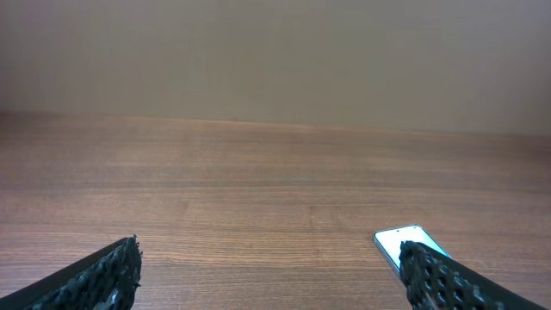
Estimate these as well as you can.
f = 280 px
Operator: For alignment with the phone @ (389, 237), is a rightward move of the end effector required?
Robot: Yes.
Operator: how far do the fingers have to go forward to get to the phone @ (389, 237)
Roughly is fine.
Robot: 19 centimeters.
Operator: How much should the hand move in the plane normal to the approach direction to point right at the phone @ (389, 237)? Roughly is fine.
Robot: 14 centimeters right, 16 centimeters down.
